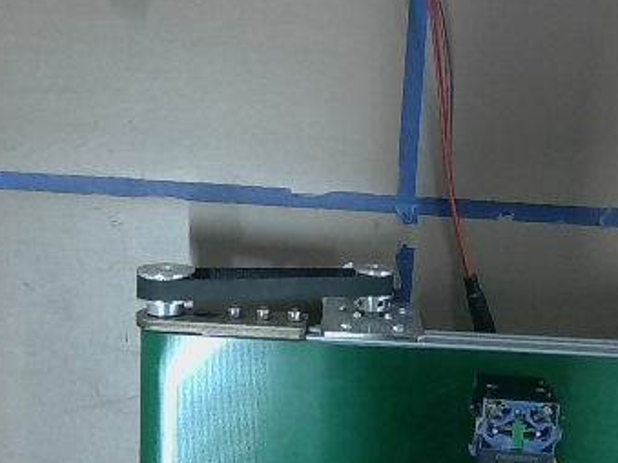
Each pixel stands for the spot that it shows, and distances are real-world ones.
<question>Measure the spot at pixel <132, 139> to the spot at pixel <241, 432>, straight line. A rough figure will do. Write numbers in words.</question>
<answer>seventeen centimetres</answer>
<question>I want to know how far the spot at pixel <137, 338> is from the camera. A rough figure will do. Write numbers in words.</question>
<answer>forty-eight centimetres</answer>
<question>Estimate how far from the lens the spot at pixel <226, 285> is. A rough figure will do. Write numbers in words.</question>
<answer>forty centimetres</answer>
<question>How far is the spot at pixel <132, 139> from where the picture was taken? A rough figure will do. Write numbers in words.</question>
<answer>forty-six centimetres</answer>
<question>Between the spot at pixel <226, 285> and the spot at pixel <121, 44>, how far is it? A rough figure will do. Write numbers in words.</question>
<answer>fifteen centimetres</answer>
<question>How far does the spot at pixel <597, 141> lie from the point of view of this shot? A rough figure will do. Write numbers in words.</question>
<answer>forty-four centimetres</answer>
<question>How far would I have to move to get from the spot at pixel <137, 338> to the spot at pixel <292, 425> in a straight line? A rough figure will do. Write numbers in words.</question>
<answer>twelve centimetres</answer>
